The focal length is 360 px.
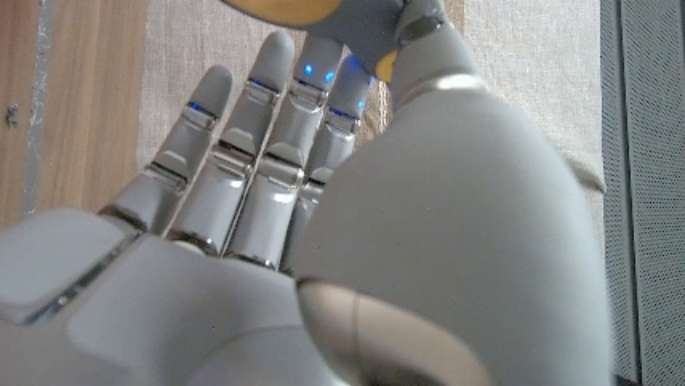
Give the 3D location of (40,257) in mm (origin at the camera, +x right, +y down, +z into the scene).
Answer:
(-53, 10, 57)

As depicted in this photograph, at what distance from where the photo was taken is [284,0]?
4.04 inches

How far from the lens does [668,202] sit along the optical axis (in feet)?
4.19

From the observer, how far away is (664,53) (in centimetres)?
127.1

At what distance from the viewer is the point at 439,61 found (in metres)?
0.09

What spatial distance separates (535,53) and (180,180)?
29.00 inches

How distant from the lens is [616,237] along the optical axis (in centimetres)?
141.3

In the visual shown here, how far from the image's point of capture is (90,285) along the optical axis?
0.188 feet

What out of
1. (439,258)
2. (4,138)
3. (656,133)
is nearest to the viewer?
(439,258)

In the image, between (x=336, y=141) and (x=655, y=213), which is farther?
(x=655, y=213)

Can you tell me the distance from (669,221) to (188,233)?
1590 mm

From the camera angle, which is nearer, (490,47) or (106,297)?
(106,297)

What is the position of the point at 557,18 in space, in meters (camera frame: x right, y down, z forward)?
(0.394, -0.302, 0.703)

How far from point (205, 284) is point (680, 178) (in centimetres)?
158.8

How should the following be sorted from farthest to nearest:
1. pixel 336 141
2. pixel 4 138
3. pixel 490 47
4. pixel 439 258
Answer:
pixel 490 47
pixel 4 138
pixel 336 141
pixel 439 258

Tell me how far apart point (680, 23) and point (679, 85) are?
180 mm

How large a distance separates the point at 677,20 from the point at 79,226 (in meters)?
1.68

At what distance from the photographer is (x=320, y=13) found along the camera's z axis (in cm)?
10.6

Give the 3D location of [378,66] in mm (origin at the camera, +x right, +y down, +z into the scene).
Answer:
(12, -41, 126)

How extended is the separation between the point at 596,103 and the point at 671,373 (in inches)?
41.46

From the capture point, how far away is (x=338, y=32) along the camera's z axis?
113 millimetres

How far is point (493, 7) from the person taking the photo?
66.8cm
